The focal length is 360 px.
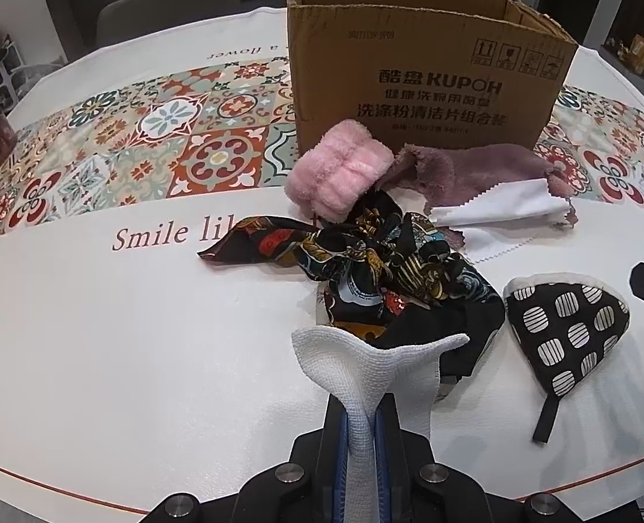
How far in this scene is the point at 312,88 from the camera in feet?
0.879

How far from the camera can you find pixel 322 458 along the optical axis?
79 mm

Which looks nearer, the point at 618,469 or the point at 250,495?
the point at 250,495

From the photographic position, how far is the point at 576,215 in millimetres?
296

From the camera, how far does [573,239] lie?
0.279 meters

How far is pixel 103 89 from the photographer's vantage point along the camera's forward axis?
51.1 centimetres

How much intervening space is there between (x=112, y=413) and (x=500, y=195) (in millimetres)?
349

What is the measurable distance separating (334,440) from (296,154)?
0.994 ft

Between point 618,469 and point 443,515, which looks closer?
point 443,515

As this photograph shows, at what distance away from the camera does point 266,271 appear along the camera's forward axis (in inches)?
10.75

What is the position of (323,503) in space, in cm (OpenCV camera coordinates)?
(-0.1, 5.2, 6.6)

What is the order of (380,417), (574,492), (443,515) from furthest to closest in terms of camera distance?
(574,492)
(380,417)
(443,515)

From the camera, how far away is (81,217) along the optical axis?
1.080 feet

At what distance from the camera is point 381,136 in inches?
12.24

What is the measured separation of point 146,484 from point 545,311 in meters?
0.301

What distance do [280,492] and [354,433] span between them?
4.5 centimetres

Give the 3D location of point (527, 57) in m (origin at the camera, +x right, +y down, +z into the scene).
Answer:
(0.157, -0.174, 0.224)
